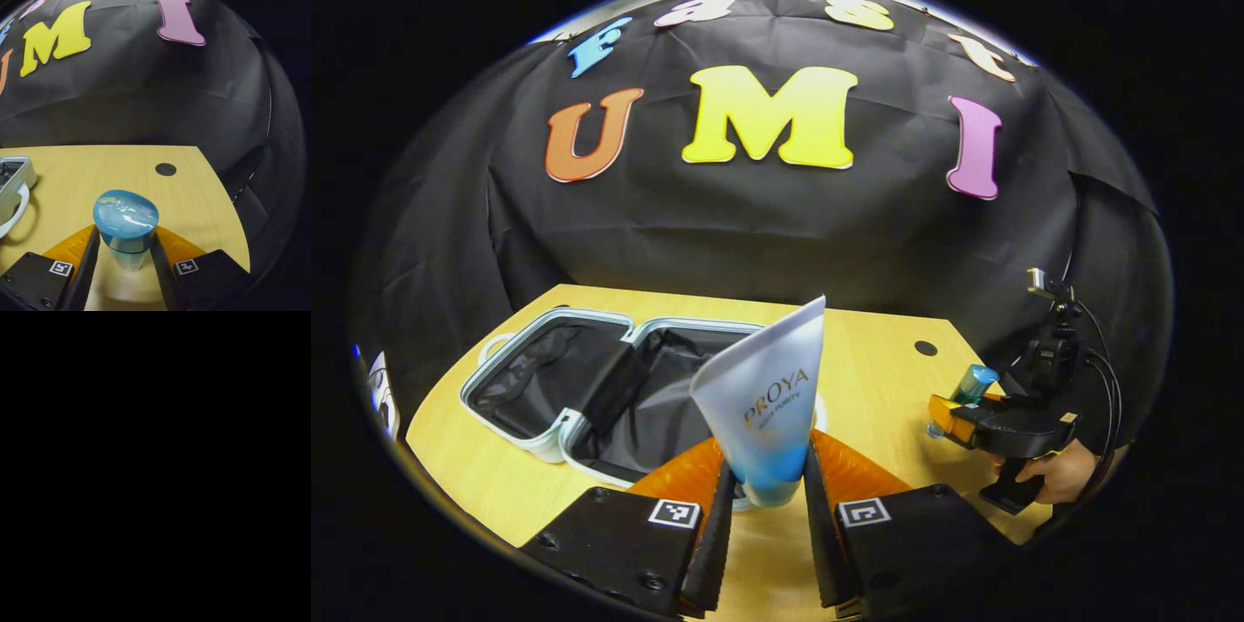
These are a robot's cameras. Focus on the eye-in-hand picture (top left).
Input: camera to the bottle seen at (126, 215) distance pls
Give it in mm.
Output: I'd say 89 millimetres.
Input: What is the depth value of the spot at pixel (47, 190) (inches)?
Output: 12.2 inches from the camera.
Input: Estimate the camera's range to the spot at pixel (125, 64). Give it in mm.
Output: Around 441 millimetres.
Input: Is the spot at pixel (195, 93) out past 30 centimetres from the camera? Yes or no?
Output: yes
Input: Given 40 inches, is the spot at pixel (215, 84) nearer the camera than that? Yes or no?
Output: yes
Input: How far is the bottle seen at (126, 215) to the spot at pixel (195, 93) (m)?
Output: roughly 0.548 metres
